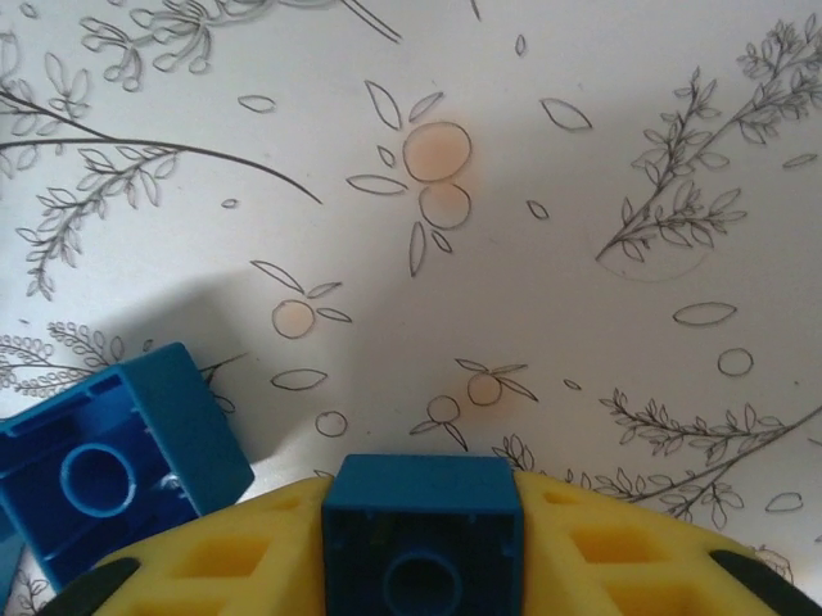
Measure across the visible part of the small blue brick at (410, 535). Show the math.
Physical size ≈ 3.2 cm
Endpoints: (324, 535), (523, 535)
Apparent size = 523 - 324 = 199 px
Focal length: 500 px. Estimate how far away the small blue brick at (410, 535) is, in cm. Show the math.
Depth = focal length * physical size / apparent size = 500 * 3.2 / 199 = 8.0 cm
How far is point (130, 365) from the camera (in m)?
0.08
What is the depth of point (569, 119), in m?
0.09
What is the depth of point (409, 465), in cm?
9.6
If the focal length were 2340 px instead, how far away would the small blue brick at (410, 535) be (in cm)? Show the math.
Depth = focal length * physical size / apparent size = 2340 * 3.2 / 199 = 37.6 cm
